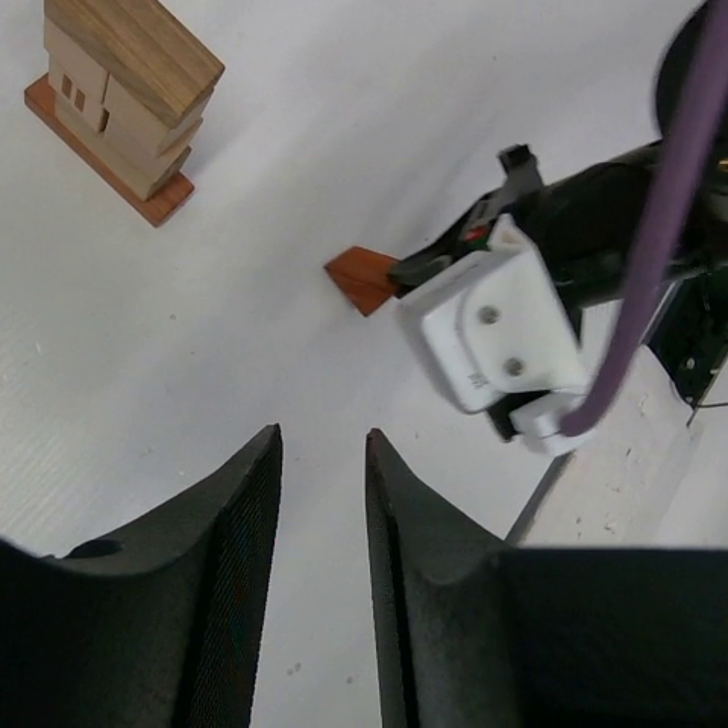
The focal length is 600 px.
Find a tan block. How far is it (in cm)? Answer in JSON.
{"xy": [88, 75], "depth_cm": 23.6}
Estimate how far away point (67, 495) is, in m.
0.307
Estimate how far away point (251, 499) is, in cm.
10.5
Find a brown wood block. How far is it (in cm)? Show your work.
Location: (361, 269)
Edges: (344, 294), (387, 256)
Size in pixels = √((387 - 344)² + (294 - 256)²) = 57 px
Real size ≈ 3.6 cm
Distance = focal length × real size / size in pixels = 600 × 3.6 / 57 = 37.9 cm
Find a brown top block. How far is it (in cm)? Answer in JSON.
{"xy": [135, 38], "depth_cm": 21.6}
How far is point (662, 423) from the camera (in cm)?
51.8
